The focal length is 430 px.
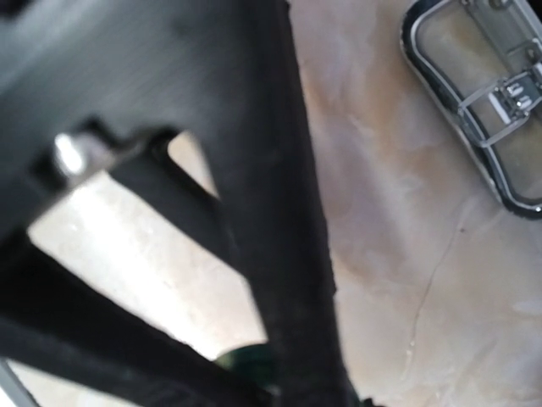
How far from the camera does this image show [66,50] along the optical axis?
3.3 centimetres

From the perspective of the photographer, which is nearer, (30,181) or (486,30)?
(30,181)

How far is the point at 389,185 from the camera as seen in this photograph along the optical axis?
172mm

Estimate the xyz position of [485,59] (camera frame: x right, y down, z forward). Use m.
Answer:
(0.094, -0.062, 0.169)

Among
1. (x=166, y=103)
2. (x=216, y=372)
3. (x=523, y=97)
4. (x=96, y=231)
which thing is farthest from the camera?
(x=96, y=231)

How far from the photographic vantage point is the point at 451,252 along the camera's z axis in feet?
0.571

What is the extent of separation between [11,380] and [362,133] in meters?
0.192

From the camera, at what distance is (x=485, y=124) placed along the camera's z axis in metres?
0.158

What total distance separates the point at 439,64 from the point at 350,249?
0.284 ft

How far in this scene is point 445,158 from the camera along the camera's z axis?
6.76 inches

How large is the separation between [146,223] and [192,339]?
2.05 inches

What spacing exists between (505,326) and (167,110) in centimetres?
19.2

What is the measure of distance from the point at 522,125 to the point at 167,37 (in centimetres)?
18.3

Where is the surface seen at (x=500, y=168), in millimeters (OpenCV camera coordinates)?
(95, -14, 162)

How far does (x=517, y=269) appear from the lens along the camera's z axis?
6.88 inches

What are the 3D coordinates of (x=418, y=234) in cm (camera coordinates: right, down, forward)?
(6.3, 1.3, 17.3)

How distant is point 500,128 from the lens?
156 mm

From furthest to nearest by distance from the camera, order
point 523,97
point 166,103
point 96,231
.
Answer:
point 96,231, point 523,97, point 166,103

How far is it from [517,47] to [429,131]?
49 millimetres

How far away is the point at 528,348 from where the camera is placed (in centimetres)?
17.7

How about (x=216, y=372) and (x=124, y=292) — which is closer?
(x=216, y=372)

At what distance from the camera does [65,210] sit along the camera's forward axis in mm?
171

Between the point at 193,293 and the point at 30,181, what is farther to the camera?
the point at 193,293
